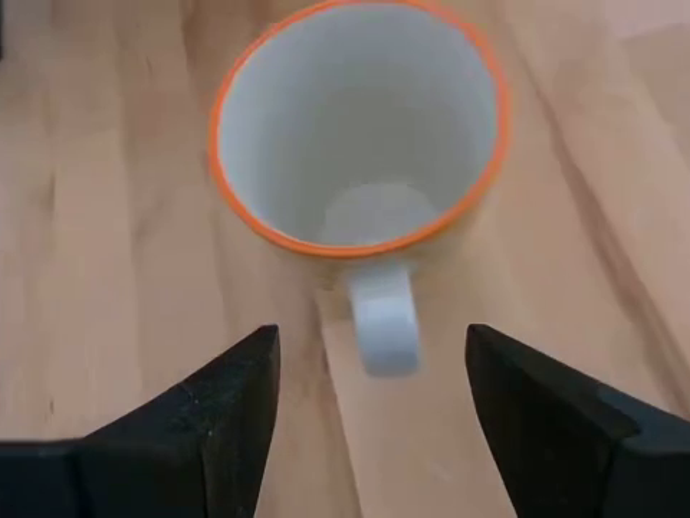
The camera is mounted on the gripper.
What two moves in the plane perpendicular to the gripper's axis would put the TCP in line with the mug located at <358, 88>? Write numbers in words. zero inches to the left; two inches up
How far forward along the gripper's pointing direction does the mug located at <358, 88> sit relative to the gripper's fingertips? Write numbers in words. three inches
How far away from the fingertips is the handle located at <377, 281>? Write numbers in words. one inch
